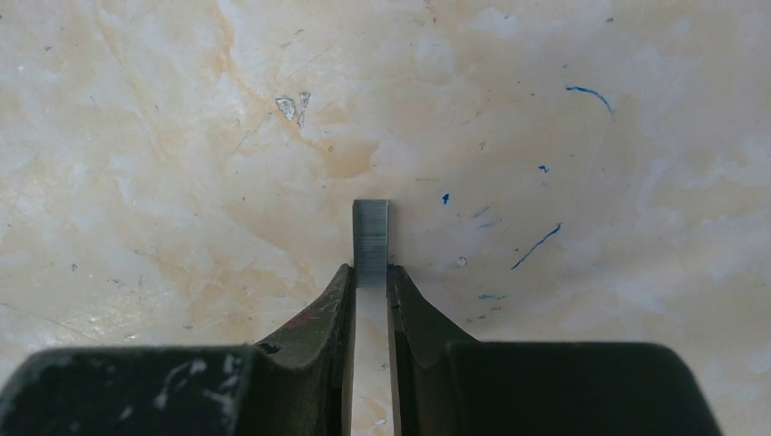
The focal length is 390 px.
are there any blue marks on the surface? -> Yes, there are a few blue marks on it.
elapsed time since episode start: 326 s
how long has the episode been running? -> 326 s
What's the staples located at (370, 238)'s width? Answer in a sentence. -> That'd be about 0.5 inches.
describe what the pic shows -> Two black gripper fingers are on either side of a small grey ridged metallic strip on a scuffed, marbled beige surface.
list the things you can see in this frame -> small grey metallic strip, black gripper fingers, marbled beige surface with blue marks
